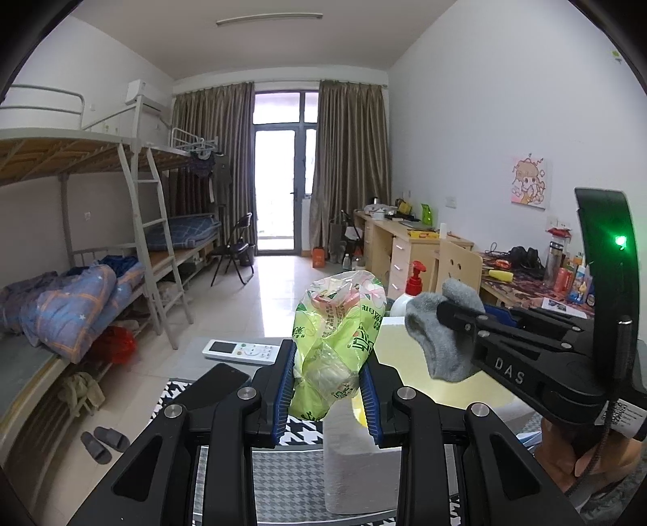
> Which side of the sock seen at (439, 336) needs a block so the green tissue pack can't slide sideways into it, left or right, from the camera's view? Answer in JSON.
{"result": "left"}
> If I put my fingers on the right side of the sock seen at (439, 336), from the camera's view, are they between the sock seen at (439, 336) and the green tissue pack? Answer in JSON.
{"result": "no"}
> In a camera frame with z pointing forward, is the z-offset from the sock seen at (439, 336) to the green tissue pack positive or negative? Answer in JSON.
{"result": "negative"}
